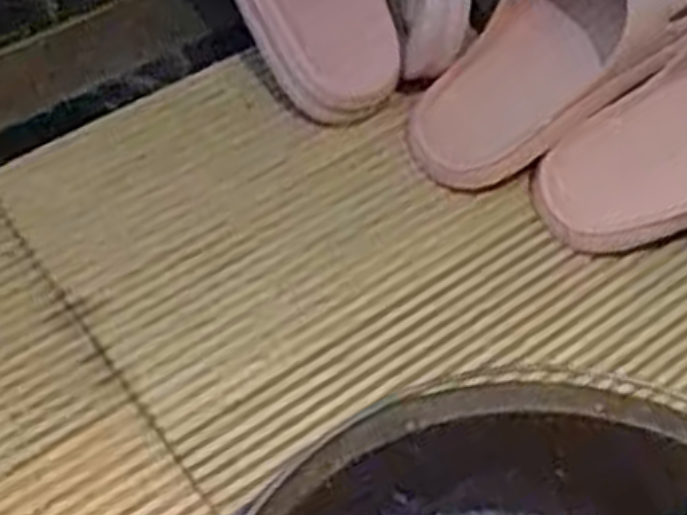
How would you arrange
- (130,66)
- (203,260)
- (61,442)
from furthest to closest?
1. (130,66)
2. (203,260)
3. (61,442)

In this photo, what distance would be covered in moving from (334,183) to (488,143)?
0.10 metres

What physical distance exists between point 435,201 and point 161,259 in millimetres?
173

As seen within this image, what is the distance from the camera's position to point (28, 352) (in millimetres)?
623

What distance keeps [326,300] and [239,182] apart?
0.10 meters

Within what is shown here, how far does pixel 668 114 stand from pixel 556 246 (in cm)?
10.3

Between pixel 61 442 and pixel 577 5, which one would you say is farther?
pixel 577 5

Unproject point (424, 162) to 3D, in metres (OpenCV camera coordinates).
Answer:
(0.051, -0.060, 0.722)

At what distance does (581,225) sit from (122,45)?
1.055 feet

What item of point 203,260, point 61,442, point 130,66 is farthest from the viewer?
point 130,66

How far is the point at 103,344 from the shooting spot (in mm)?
632

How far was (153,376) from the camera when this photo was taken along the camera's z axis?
24.61 inches

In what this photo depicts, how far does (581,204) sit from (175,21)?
11.66 inches

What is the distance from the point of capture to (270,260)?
67.4 centimetres

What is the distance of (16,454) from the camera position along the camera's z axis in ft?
1.94

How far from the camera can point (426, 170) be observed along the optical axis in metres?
0.72

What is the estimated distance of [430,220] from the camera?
27.62 inches

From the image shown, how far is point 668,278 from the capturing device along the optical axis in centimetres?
70.1

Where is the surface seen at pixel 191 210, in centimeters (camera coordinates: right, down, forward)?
(-9.1, -2.8, 68.5)

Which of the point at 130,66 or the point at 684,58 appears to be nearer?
the point at 684,58

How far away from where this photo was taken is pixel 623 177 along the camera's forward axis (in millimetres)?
696

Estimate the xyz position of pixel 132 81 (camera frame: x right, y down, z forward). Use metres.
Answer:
(-0.142, -0.119, 0.762)
